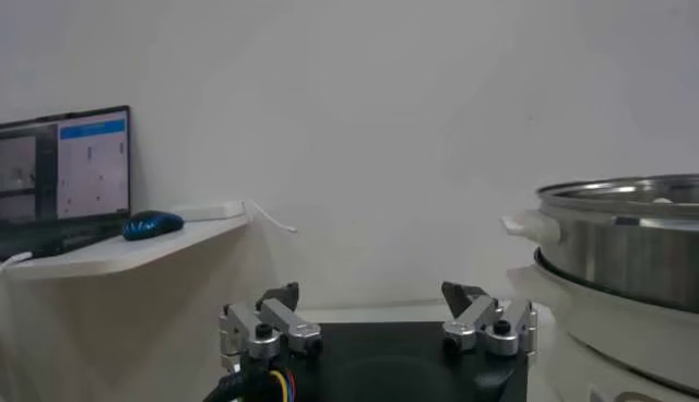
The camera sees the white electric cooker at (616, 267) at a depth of 263mm.
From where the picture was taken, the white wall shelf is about 402mm away.
